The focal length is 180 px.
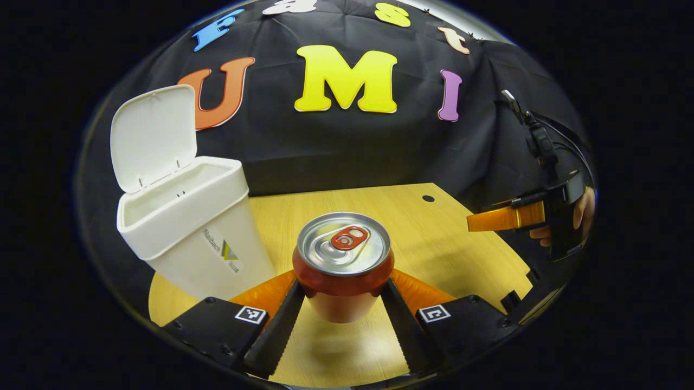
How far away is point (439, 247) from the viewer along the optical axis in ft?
1.42

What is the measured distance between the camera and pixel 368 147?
590mm

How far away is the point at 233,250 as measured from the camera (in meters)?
0.20

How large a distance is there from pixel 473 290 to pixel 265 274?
0.49 meters

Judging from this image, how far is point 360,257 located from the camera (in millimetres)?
96

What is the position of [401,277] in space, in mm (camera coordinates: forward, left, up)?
(115, -43, -68)

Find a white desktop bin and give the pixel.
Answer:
[184,227]

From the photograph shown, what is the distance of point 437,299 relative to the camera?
80 mm

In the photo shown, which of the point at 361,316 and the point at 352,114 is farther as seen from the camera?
the point at 352,114

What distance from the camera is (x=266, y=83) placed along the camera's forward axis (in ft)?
1.25

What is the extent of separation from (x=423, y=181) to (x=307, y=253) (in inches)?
31.11

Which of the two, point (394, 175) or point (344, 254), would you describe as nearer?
point (344, 254)

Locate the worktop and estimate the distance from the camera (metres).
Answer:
(450, 254), 0.405 metres

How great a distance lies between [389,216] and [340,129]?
0.36 m

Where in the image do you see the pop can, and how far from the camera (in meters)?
(342, 266), 0.092 meters

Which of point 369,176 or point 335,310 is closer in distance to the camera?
point 335,310

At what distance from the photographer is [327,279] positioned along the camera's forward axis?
0.09 m

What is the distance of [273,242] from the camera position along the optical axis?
43.6cm

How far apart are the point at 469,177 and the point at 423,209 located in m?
0.43

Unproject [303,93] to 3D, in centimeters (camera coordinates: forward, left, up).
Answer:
(42.9, 12.7, 36.9)
